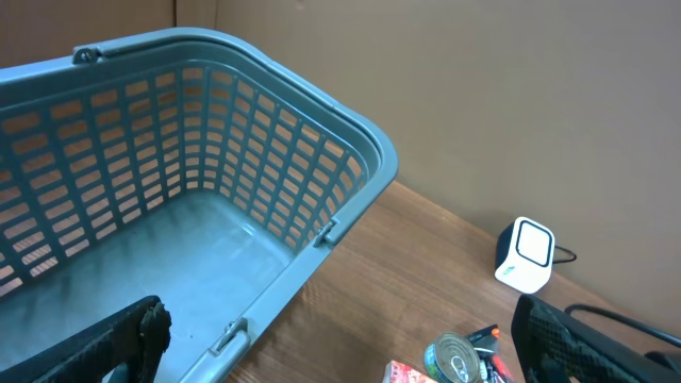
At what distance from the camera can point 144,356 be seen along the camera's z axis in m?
0.09

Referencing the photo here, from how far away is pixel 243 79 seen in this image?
0.42m

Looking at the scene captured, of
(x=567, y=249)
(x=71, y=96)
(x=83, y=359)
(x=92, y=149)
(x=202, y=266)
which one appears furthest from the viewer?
(x=567, y=249)

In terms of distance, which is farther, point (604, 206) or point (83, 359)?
point (604, 206)

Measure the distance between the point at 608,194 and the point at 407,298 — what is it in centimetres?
42.9

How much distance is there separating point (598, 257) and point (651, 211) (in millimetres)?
141

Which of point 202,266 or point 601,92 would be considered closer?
point 202,266

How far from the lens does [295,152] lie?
0.44m

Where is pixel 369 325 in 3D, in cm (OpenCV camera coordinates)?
(4.4, 20.4, 53.0)

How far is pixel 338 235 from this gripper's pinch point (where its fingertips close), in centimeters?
16.5

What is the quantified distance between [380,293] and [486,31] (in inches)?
18.52

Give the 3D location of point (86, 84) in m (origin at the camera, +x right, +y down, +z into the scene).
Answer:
(-0.241, -0.102, 0.324)

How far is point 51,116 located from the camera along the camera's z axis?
1.025ft

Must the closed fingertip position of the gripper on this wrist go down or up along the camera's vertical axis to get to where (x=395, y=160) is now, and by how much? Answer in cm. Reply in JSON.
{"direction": "up", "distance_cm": 6.6}

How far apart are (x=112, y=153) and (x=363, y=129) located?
285mm

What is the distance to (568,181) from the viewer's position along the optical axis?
25.78 inches

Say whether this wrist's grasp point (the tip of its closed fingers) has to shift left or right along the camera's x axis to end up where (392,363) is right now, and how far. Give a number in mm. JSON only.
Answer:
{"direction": "right", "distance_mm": 71}

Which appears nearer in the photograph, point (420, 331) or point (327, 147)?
point (327, 147)

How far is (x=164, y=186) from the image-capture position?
49.1 cm

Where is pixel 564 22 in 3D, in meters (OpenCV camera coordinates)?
(0.342, -0.259, 0.522)

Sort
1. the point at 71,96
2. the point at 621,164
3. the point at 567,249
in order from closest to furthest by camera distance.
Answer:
1. the point at 71,96
2. the point at 621,164
3. the point at 567,249

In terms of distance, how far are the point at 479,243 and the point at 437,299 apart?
0.20 metres

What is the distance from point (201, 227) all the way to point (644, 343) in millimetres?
876

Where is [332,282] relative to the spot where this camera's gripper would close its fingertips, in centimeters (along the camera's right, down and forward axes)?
(-1.3, 11.2, 46.4)

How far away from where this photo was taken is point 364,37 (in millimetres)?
655

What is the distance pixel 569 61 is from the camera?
0.55 meters

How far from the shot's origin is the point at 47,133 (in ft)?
1.04
